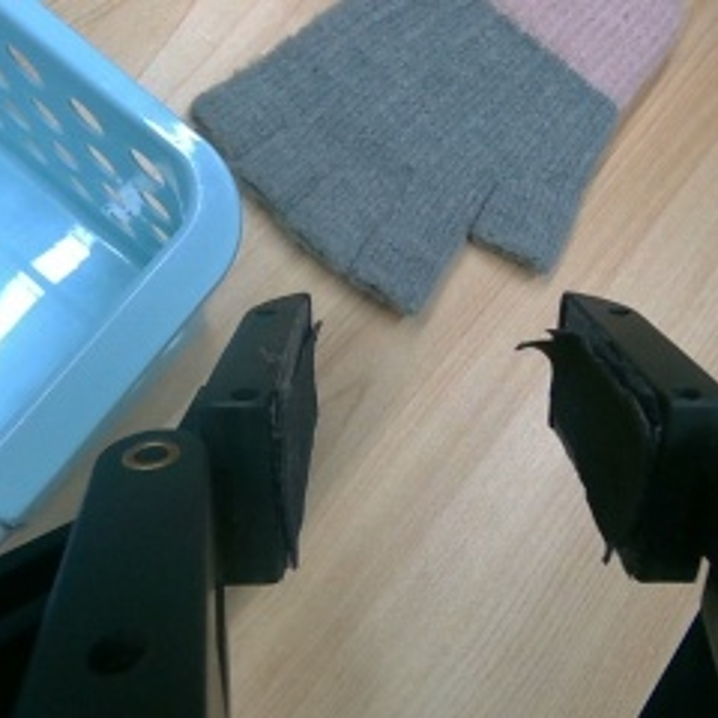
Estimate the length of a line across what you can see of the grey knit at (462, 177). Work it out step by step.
Physical size ≈ 10.9 cm
Opposite edges: (293, 40), (558, 255)
Size in pixels = √((558 - 293)² + (255 - 40)²) = 341 px
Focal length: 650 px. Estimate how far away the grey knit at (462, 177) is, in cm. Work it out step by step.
Depth = focal length × physical size / size in pixels = 650 × 10.9 / 341 = 20.8 cm
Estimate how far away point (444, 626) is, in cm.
18.4
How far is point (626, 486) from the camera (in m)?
0.086
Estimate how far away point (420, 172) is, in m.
0.209
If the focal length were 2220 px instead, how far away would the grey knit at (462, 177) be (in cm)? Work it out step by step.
Depth = focal length × physical size / size in pixels = 2220 × 10.9 / 341 = 71.0 cm
